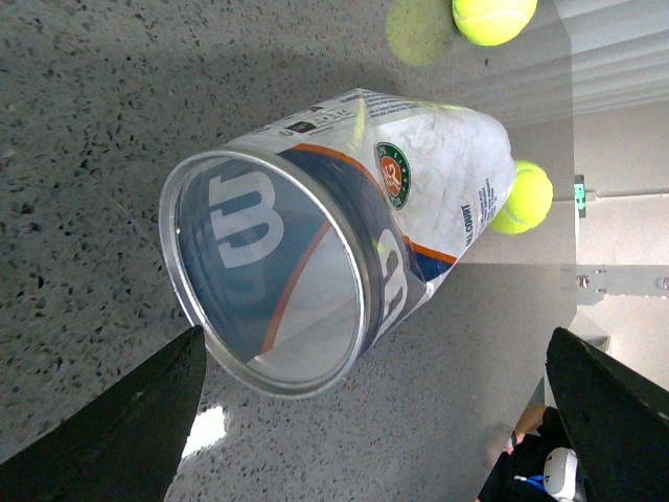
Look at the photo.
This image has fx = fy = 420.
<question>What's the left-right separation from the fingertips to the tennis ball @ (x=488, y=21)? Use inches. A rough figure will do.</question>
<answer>Close to 4 in right.</answer>
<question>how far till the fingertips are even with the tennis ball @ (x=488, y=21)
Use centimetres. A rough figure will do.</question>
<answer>Looks like 30 cm.</answer>
